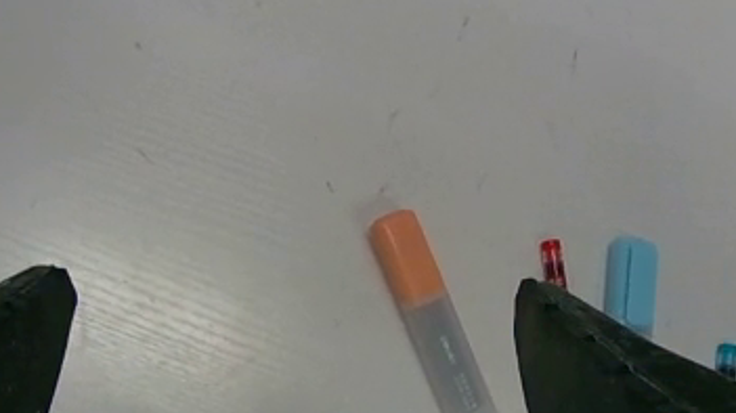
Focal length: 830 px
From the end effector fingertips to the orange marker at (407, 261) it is 239mm.
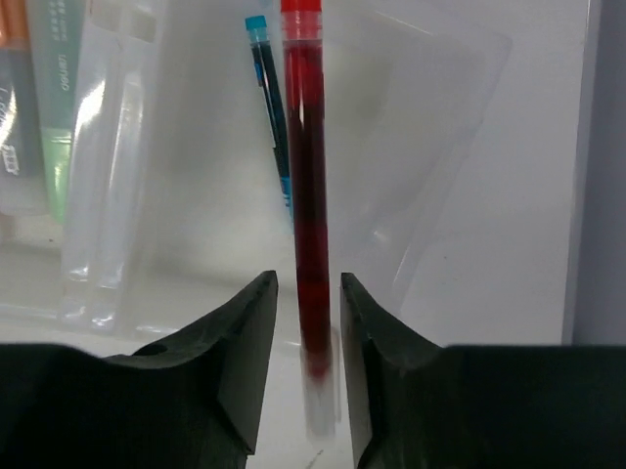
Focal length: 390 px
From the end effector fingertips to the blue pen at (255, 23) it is 121mm.
